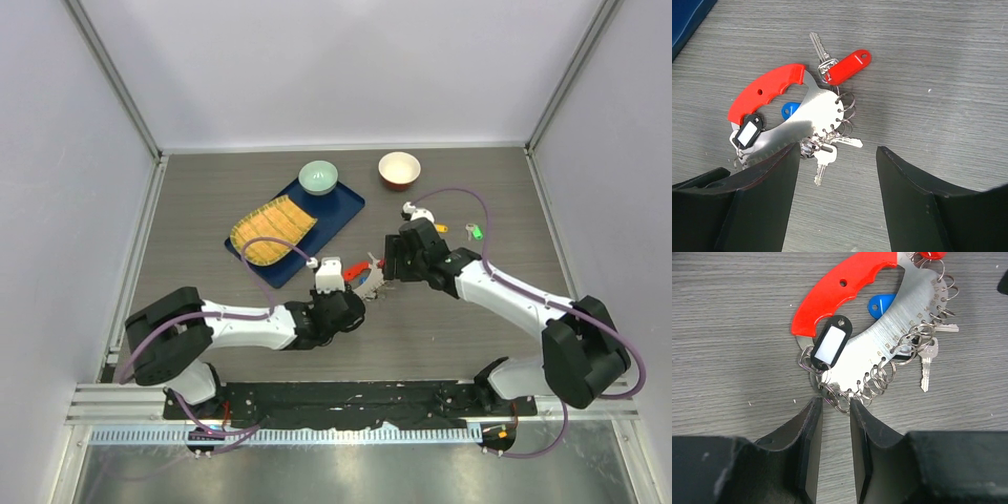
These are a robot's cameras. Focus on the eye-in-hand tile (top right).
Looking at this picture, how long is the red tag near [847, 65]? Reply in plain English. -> The object referred to as the red tag near [847, 65] is roughly 0.049 m long.
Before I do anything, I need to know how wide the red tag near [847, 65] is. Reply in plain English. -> A gripper closing on the red tag near [847, 65] needs an opening of about 0.018 m.
